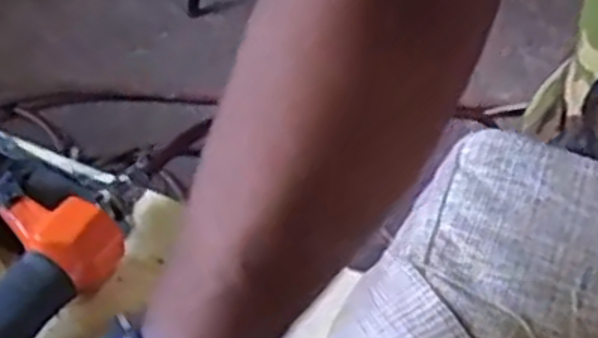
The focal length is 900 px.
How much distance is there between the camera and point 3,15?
60.17 inches

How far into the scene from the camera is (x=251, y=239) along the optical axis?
0.321m

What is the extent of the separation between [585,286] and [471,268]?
0.187ft

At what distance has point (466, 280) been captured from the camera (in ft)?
1.524

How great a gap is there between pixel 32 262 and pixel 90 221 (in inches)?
1.69

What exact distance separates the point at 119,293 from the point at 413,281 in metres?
0.209

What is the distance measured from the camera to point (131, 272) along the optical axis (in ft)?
1.925

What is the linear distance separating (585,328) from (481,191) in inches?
3.74

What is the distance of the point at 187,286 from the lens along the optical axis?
1.066 feet

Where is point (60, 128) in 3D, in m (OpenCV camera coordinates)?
(-0.343, -0.059, 1.286)

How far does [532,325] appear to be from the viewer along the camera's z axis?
0.447 metres

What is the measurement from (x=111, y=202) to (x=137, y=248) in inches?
1.60

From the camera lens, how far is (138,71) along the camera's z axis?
4.504ft

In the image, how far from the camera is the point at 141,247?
0.607m

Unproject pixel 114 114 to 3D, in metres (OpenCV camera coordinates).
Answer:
(-0.270, -0.079, 1.315)

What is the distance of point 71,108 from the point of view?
1308 millimetres

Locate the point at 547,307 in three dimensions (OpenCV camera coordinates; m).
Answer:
(0.123, 0.069, 0.456)
